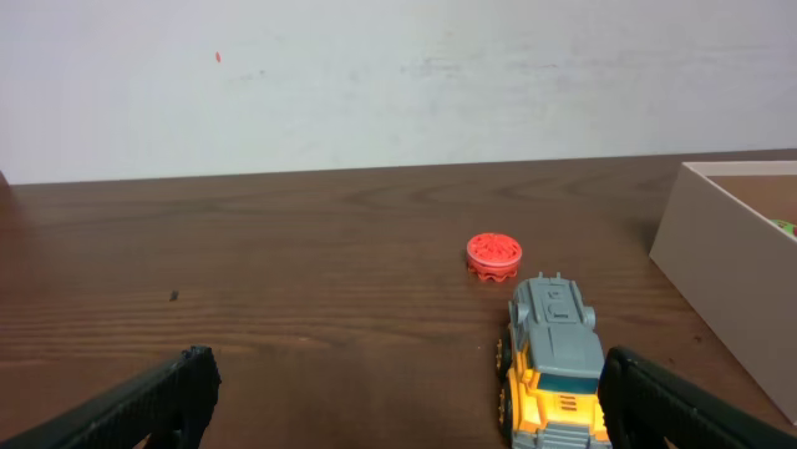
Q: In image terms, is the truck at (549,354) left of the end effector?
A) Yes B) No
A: B
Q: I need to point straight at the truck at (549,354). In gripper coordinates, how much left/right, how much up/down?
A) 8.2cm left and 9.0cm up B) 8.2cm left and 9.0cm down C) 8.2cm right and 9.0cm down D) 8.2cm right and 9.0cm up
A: C
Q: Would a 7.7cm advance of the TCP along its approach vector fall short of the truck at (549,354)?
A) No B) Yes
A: B
